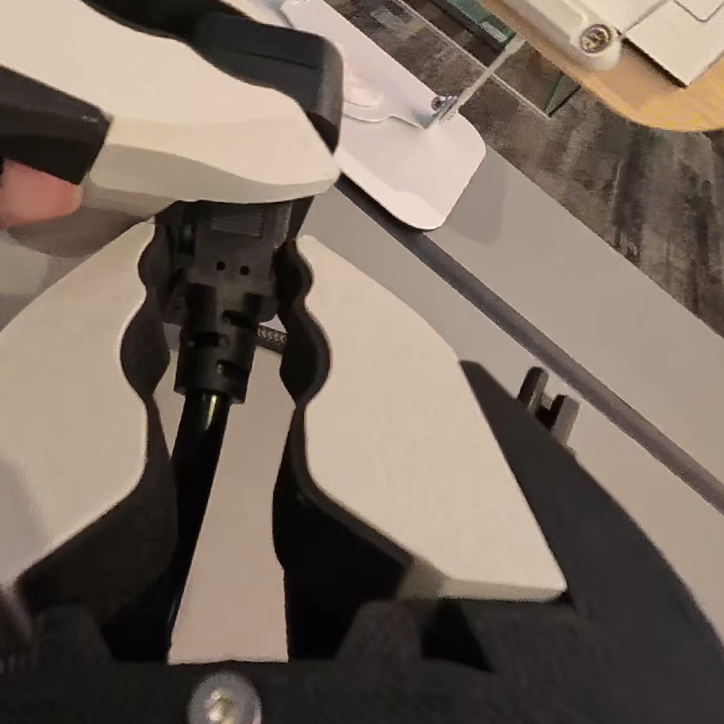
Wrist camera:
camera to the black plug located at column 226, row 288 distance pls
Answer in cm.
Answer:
12.3 centimeters
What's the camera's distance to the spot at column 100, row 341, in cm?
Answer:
9.1 centimeters
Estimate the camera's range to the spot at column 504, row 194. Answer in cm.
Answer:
46.9 centimeters
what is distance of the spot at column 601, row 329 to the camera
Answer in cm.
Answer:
44.3 centimeters
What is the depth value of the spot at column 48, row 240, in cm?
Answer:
12.0 centimeters
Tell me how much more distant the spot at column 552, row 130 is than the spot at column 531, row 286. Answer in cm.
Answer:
218.5 centimeters
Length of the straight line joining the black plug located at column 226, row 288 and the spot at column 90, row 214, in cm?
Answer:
3.2 centimeters
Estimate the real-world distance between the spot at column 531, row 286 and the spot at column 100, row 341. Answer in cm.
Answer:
36.7 centimeters
